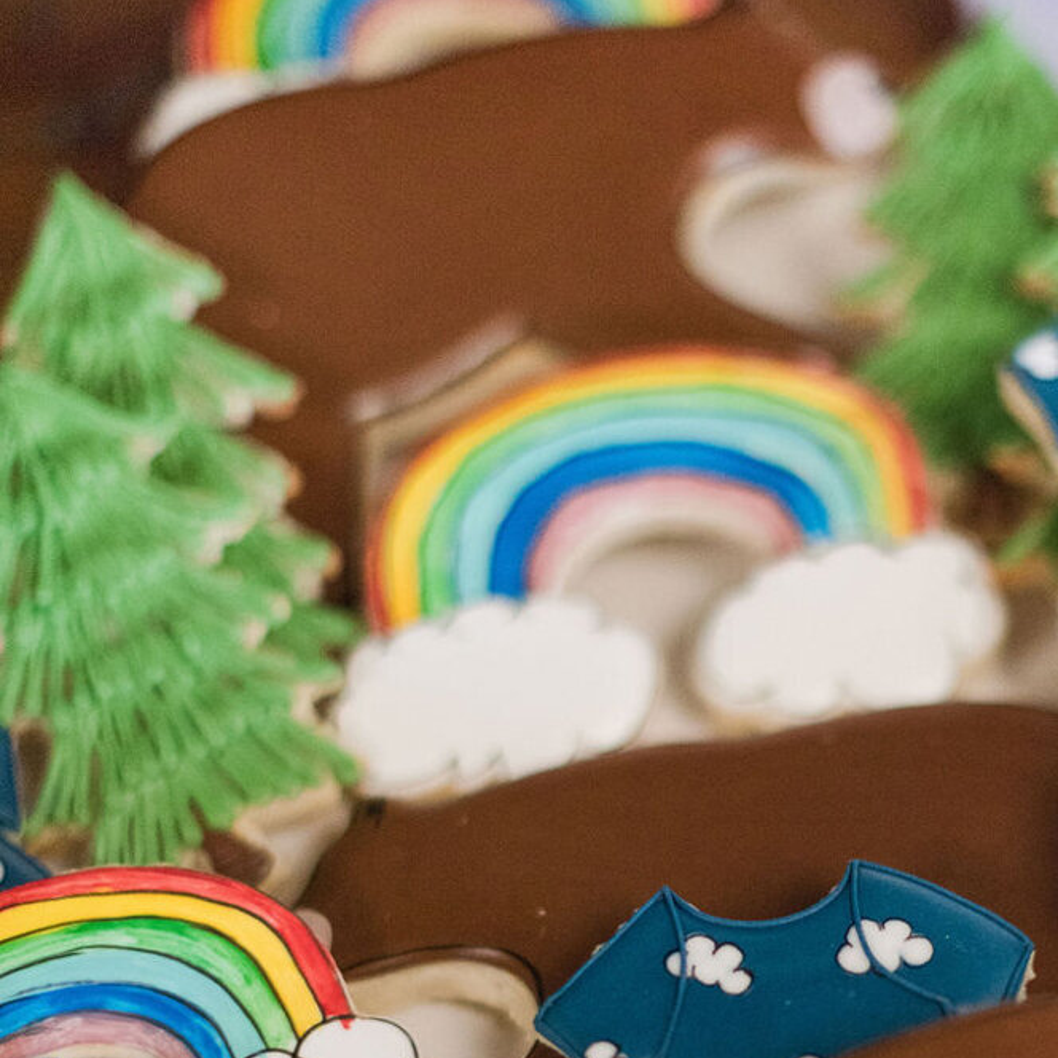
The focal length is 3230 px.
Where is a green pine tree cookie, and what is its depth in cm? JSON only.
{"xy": [960, 239], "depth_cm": 46.9}
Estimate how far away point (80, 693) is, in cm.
40.8
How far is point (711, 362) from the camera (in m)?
0.457
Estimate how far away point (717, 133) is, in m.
0.484
